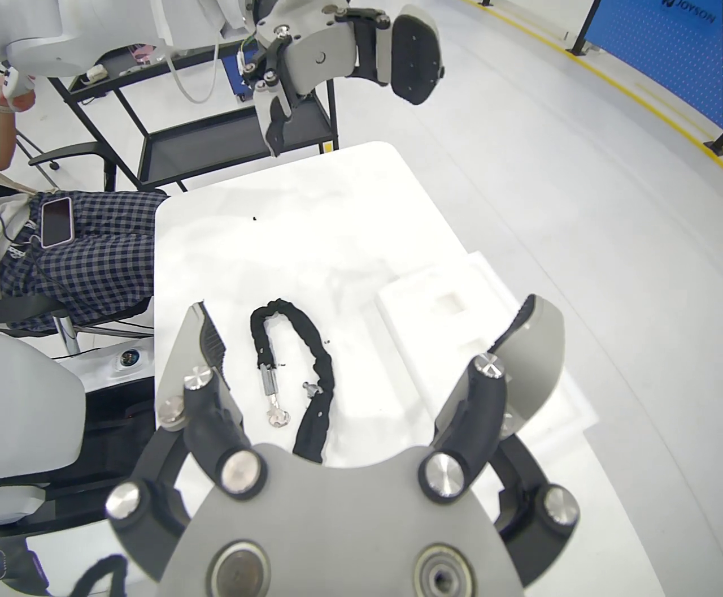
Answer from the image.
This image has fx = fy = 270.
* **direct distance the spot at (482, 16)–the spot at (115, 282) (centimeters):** 378.4
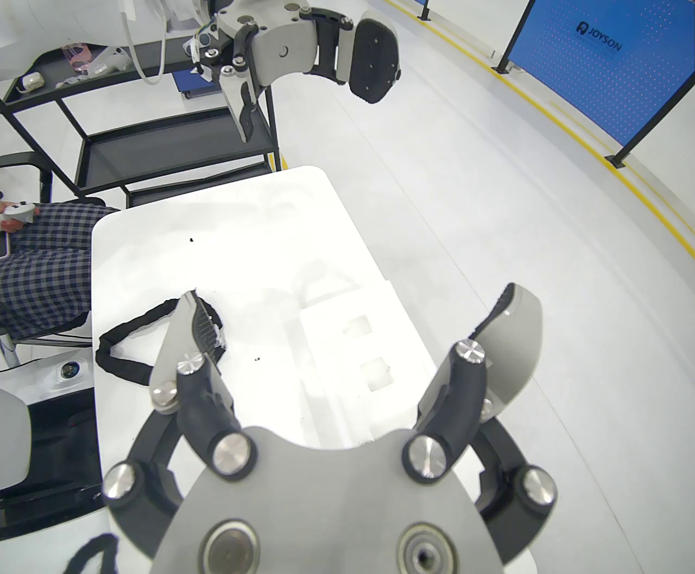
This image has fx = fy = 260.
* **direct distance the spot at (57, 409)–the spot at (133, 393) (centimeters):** 48.4
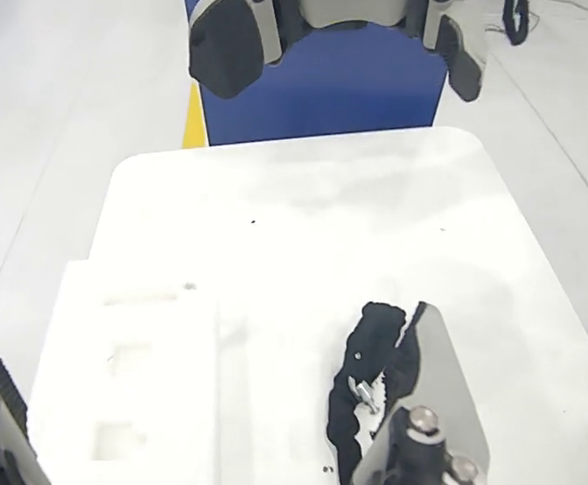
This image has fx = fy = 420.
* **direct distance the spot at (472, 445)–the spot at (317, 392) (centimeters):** 37.7
